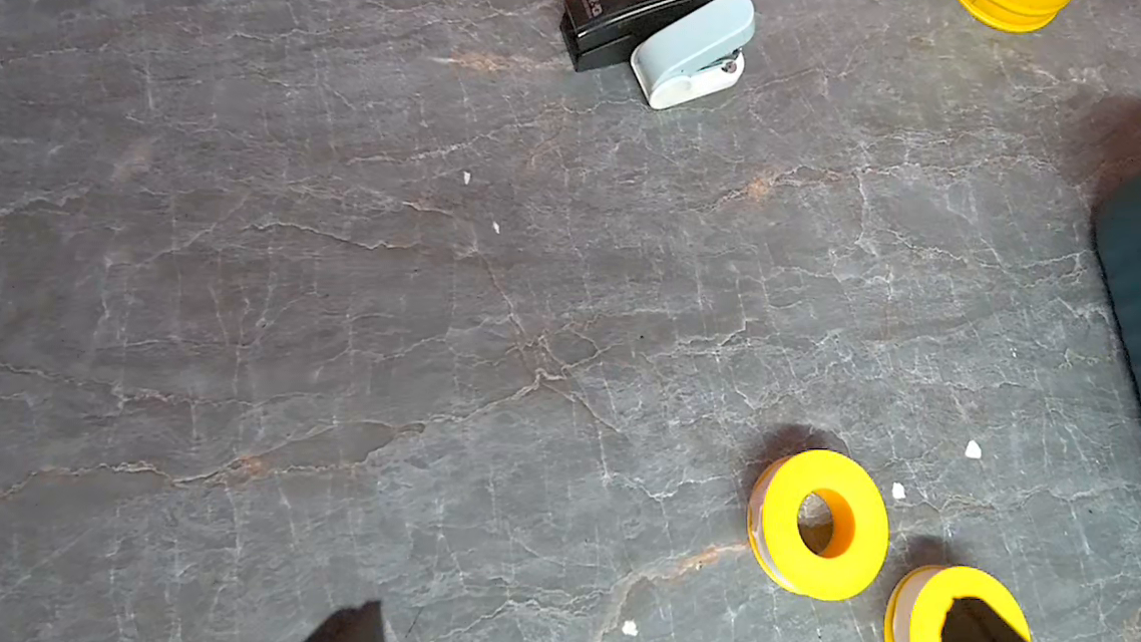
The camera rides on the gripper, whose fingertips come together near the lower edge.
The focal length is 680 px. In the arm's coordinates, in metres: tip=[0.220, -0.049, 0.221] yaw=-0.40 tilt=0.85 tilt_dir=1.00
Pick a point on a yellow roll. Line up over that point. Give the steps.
Yellow roll: at (836, 573)
Spot straight below the gripper: (561, 562)
Offset right in the image ~ 0.117 m
Offset up in the image ~ -0.004 m
Image right, in the arm's axes = (cos(yaw), sin(yaw)) = (cos(-0.40), sin(-0.40)) = (0.921, -0.389)
Image up, in the arm's axes = (-sin(yaw), cos(yaw)) = (0.389, 0.921)
Move = offset right * image right + offset up * image up = 0.117 * (0.921, -0.389) + (-0.004) * (0.389, 0.921) = (0.106, -0.049) m
Target = tip + move = (0.220, -0.049) + (0.106, -0.049) = (0.326, -0.098) m
Length of the move = sqrt(0.106**2 + (-0.049)**2) = 0.117 m
Lined up already (within 0.02 m)? 0.117 >= 0.02, so no
